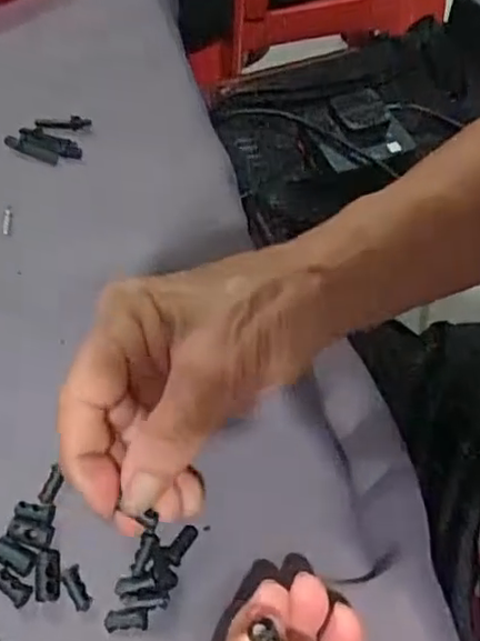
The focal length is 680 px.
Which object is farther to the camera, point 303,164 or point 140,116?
point 303,164

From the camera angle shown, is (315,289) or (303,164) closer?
(315,289)

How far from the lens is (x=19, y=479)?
29.4 centimetres

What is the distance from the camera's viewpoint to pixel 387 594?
0.27m

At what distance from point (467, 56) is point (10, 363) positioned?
1.654ft

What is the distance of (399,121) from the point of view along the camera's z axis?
23.41 inches

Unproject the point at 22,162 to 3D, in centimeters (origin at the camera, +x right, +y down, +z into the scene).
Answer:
(-12.6, -9.2, 38.8)

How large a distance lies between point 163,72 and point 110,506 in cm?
29.9

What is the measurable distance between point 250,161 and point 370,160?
97mm

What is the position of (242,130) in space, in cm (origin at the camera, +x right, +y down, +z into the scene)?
(0.1, -16.4, 60.0)

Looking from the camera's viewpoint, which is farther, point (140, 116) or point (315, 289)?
point (140, 116)

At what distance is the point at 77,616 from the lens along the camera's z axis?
264mm

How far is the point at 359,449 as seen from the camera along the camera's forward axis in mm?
367

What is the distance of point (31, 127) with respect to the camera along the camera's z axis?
400 mm

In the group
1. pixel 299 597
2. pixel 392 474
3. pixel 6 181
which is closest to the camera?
pixel 299 597

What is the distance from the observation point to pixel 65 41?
0.44 meters

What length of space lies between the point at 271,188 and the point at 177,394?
377mm

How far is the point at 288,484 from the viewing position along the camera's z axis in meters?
0.30

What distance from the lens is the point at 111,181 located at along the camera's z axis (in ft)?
1.26

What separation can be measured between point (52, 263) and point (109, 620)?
182mm

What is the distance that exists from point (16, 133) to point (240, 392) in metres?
0.25

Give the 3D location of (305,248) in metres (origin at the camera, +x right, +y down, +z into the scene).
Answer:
(0.024, -0.028, 0.268)

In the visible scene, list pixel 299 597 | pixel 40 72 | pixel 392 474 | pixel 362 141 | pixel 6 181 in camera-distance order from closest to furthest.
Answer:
pixel 299 597
pixel 392 474
pixel 6 181
pixel 40 72
pixel 362 141
